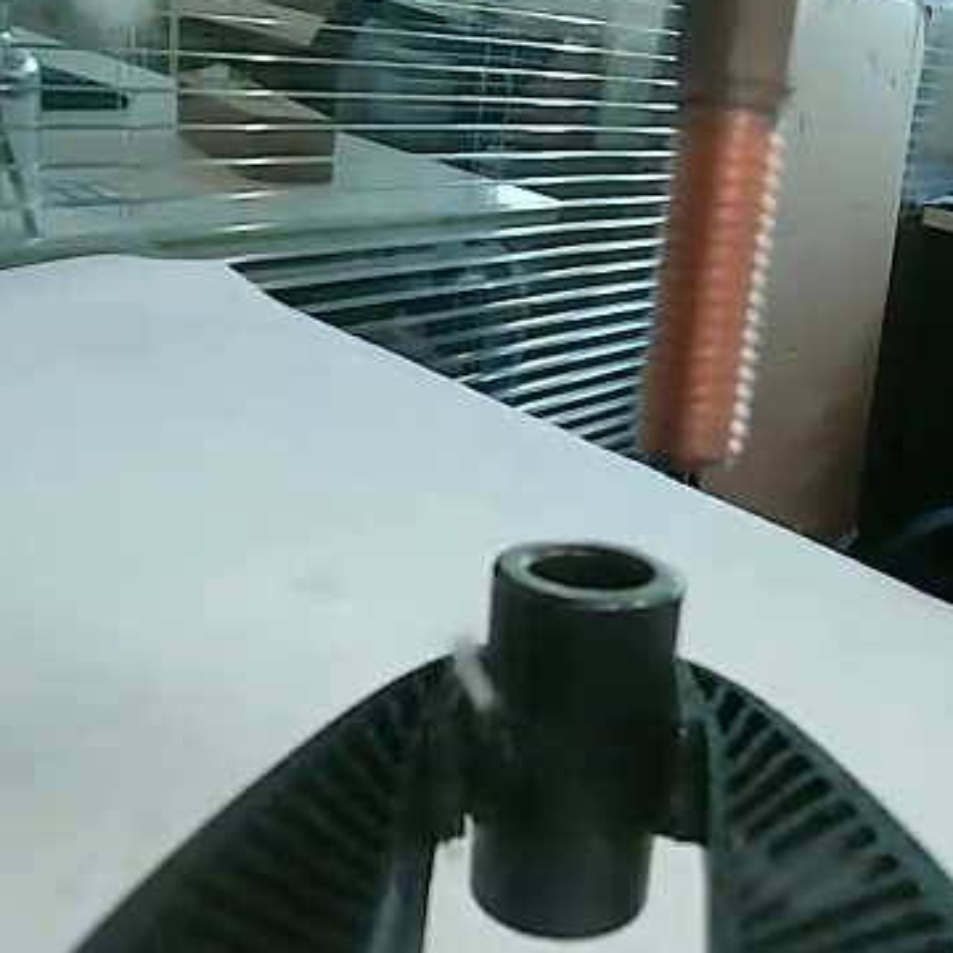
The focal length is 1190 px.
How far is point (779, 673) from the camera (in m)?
0.421
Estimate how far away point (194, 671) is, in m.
0.373
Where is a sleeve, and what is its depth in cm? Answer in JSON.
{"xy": [581, 734], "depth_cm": 12.6}
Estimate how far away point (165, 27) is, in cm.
75.7
